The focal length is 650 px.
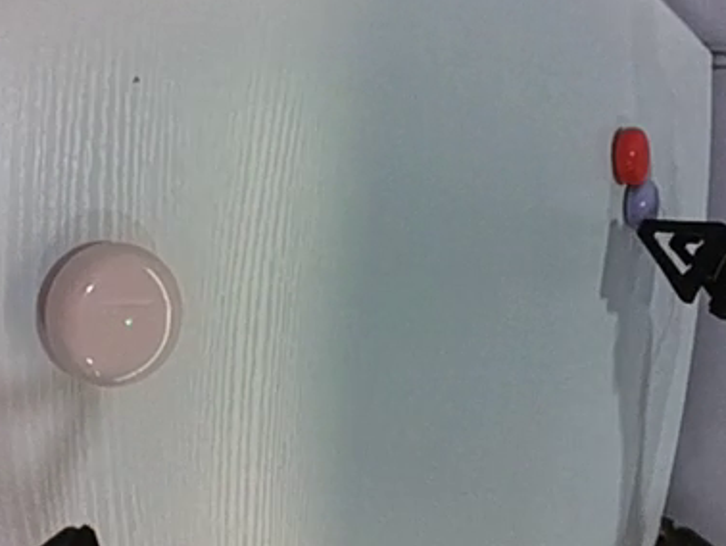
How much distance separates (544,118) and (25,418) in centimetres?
36.0

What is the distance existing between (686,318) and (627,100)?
0.332 metres

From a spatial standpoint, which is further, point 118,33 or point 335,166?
point 335,166

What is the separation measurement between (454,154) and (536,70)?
108mm

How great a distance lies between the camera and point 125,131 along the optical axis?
219 millimetres

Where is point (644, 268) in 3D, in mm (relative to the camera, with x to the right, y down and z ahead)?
(270, -3, 592)

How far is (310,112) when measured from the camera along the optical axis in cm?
27.8

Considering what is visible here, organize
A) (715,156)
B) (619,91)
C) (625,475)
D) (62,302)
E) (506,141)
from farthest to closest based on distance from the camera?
(715,156), (625,475), (619,91), (506,141), (62,302)

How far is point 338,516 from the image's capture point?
323 mm

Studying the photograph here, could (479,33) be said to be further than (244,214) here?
Yes

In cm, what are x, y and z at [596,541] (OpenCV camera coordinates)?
(23.7, 27.7, 60.6)

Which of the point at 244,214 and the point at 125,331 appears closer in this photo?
the point at 125,331

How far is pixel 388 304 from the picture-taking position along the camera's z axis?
331 millimetres

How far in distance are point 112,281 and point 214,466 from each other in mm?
98

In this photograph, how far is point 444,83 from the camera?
1.120 feet

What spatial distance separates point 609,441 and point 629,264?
17.1 centimetres

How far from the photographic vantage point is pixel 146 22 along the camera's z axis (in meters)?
0.218

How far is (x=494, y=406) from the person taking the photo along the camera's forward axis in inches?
16.44

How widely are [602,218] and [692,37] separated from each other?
0.333 meters

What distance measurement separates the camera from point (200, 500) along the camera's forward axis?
261mm

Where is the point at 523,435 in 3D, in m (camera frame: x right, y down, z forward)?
(0.115, 0.118, 0.454)

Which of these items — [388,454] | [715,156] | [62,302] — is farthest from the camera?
[715,156]

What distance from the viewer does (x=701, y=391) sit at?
0.809 m
